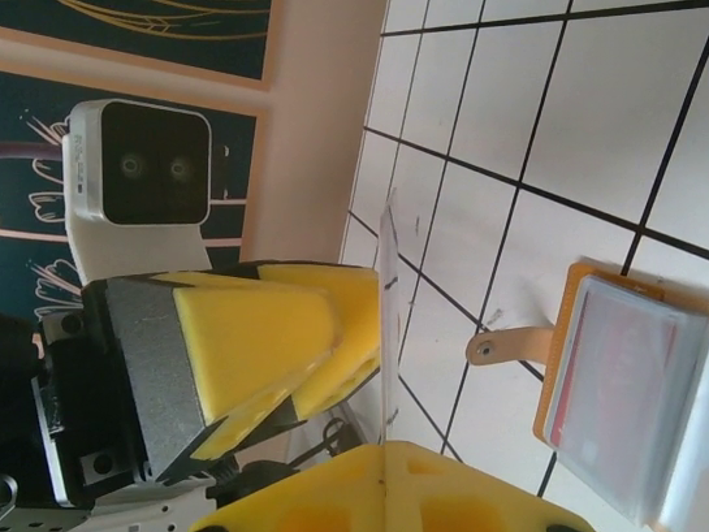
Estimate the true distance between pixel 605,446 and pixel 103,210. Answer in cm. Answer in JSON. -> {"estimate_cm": 24.2}
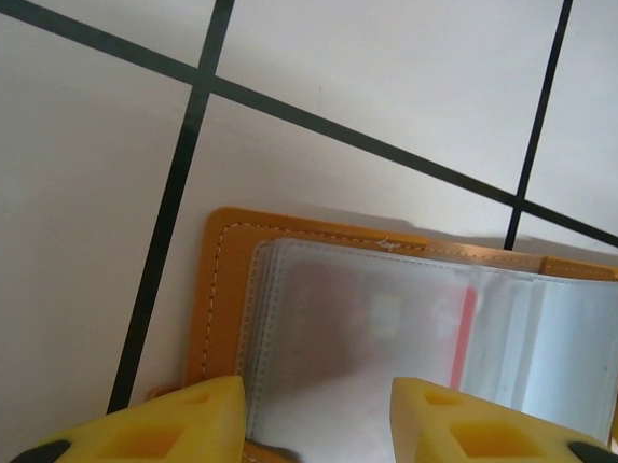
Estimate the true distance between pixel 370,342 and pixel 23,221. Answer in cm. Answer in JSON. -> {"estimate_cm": 8.0}
